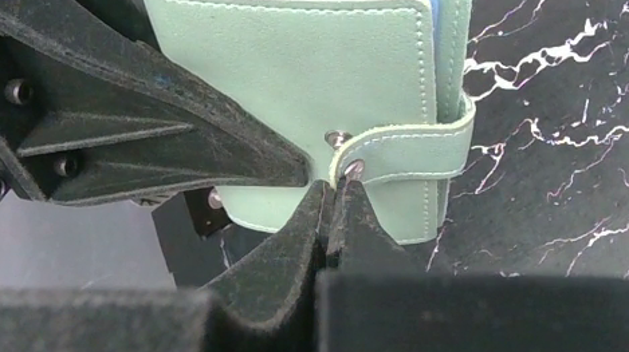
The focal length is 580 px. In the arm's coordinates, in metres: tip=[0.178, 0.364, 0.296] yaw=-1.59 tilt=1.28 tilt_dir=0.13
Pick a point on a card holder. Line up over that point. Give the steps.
Card holder: pixel (319, 30)
Going straight down, the gripper lands at: (534, 285)
Error right in the picture: about 0.011 m, after correcting for the viewing angle (in raw pixels, the point is left of the landing spot)
Error up in the picture: about 0.028 m
Picture right, in the arm's axes = (cos(yaw), sin(yaw)) = (cos(-1.59), sin(-1.59)) = (-0.019, -1.000)
Picture up, in the arm's axes = (-sin(yaw), cos(yaw)) = (1.000, -0.019)
Move = error right * picture right + error up * picture up = 0.011 * (-0.019, -1.000) + 0.028 * (1.000, -0.019) = (0.028, -0.012) m
Target = tip + move = (0.178, 0.364) + (0.028, -0.012) = (0.206, 0.352) m
Distance to move = sqrt(0.028^2 + (-0.012)^2) = 0.030 m
Already lined up (within 0.02 m)? 0.030 >= 0.02, so no
